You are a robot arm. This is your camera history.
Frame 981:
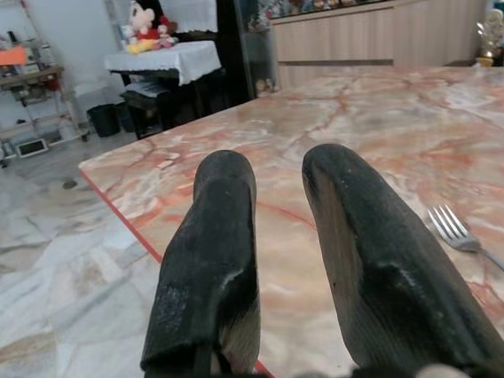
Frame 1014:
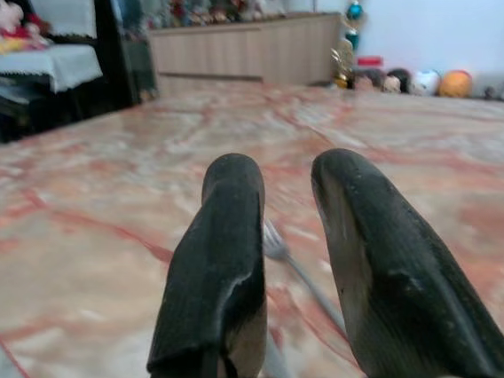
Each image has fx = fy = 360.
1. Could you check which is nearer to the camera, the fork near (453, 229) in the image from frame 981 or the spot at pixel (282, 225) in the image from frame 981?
fork near (453, 229) in the image from frame 981
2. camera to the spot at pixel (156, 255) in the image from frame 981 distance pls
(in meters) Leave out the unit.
0.393
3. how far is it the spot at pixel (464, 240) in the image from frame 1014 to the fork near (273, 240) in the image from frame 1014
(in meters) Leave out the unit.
0.188
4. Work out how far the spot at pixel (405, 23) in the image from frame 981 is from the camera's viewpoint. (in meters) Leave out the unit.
1.110
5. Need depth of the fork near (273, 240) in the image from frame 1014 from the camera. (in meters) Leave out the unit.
0.364
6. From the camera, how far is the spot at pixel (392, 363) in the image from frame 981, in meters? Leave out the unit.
0.075
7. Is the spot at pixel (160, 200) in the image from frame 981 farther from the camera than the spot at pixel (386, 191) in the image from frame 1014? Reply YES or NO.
YES
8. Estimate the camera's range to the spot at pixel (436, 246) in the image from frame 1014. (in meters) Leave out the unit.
0.069
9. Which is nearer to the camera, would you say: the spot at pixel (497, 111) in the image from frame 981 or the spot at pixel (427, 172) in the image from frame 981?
spot at pixel (427, 172) in the image from frame 981
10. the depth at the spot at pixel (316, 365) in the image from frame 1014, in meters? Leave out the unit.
0.241
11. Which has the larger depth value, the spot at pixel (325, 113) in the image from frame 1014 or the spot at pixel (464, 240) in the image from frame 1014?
spot at pixel (325, 113) in the image from frame 1014
